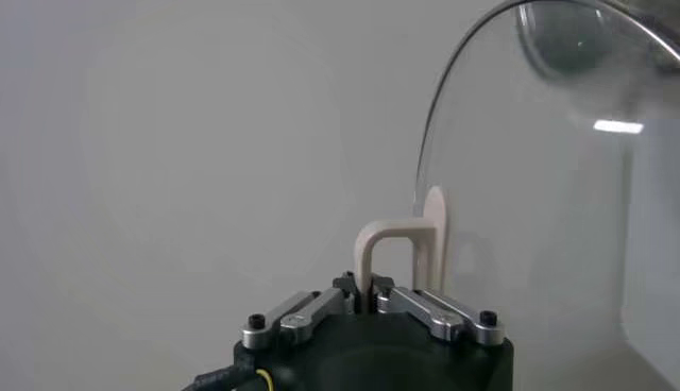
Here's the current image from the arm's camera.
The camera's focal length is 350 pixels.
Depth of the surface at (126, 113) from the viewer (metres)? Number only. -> 0.634
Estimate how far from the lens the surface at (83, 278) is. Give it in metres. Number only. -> 0.732
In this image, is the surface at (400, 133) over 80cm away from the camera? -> No.
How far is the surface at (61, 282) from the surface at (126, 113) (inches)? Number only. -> 16.2
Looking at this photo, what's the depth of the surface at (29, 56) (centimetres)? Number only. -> 64.0
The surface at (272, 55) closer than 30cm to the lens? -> No.
